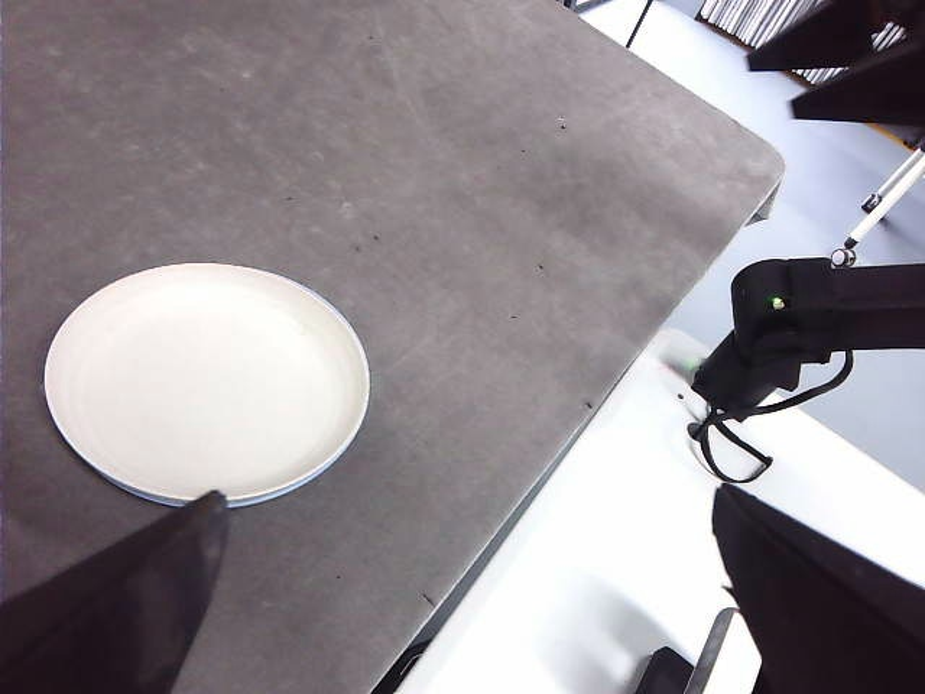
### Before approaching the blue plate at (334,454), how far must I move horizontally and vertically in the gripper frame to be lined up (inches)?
You'd move 3.8 inches left and 6.2 inches down.

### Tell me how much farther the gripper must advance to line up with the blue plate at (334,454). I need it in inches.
Approximately 11.6 inches.

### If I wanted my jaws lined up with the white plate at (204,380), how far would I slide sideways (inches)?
I'd say 7.6 inches left.

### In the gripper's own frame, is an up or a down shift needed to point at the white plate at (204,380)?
Move the gripper down.

